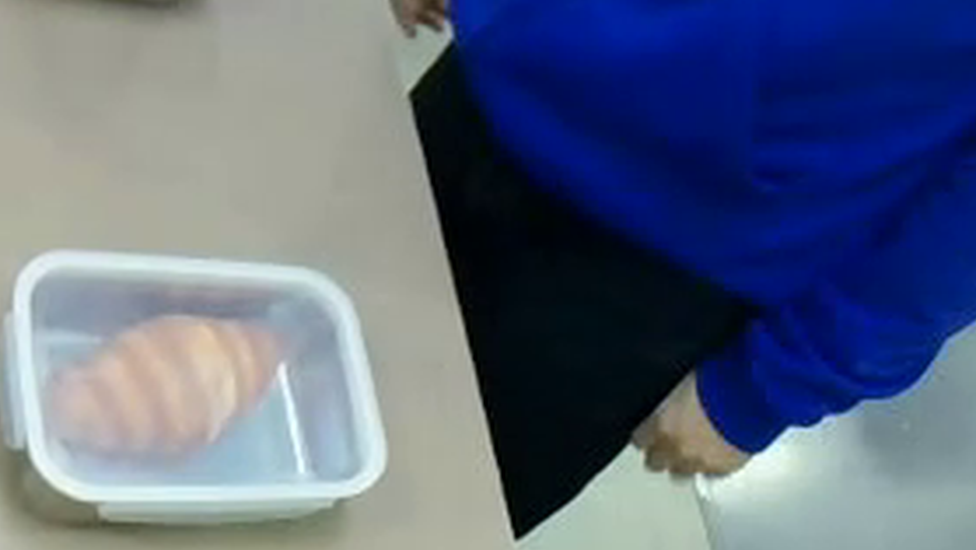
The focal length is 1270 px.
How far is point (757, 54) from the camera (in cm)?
62.0
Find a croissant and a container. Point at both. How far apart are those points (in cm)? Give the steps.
Croissant: at (173, 380), depth ≈ 63.7 cm
Container: at (96, 362), depth ≈ 63.6 cm
Offset in the image plane ≈ 4.0 cm
Depth offset = 63.7 − 63.6 = 0.1 cm
Total distance = √(offset in the image plane² + depth offset²) = √(4.0² + 0.1²) = 4.0 cm
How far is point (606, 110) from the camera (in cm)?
70.9
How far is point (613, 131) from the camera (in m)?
0.717
